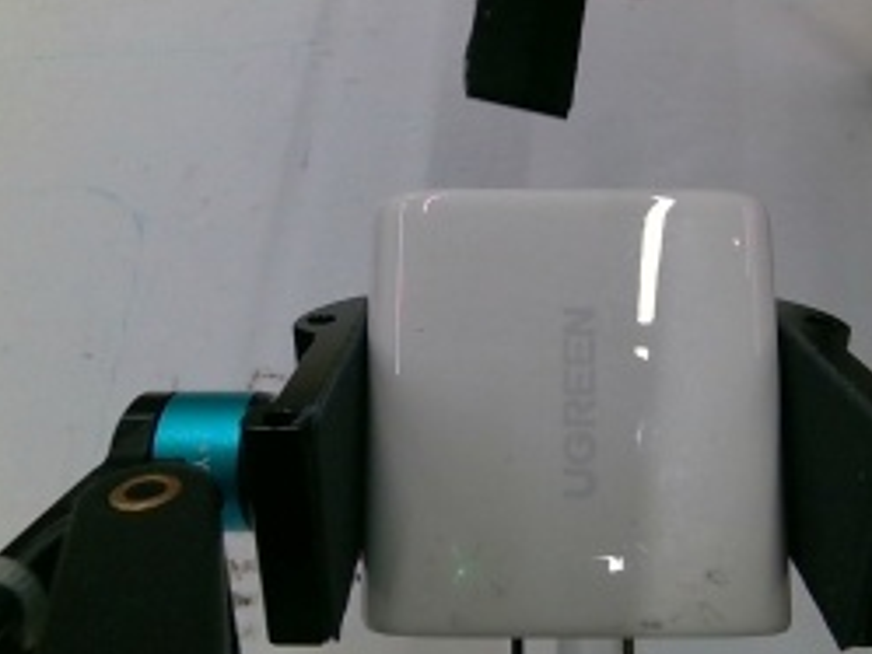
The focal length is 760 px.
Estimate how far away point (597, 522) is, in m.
0.088
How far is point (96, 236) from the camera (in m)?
0.308
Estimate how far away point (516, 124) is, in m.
0.310
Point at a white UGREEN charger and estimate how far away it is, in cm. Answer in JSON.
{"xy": [579, 501], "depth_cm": 8.8}
